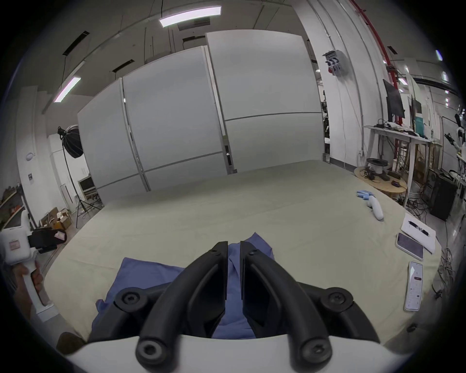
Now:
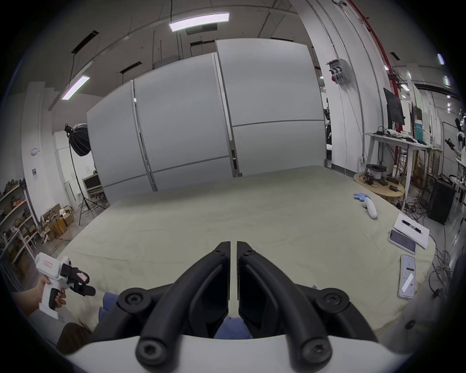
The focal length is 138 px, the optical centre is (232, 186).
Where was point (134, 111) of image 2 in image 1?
[124, 109]
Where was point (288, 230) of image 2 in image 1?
[285, 235]
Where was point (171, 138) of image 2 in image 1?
[162, 135]
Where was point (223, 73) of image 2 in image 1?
[214, 65]
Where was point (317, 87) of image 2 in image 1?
[313, 80]
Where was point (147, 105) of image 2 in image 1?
[138, 103]
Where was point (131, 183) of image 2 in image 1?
[124, 184]
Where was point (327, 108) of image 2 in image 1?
[324, 101]
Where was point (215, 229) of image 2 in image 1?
[204, 235]
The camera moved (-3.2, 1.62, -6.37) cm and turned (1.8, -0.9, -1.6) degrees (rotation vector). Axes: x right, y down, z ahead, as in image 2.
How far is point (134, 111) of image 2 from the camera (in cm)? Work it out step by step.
Same point in image 1: (124, 109)
Lens distortion: too large to triangulate
Estimated depth ≈ 118.0 cm
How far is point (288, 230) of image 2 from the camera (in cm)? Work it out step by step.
Same point in image 1: (285, 235)
Lens distortion: too large to triangulate
Estimated depth ≈ 46.9 cm
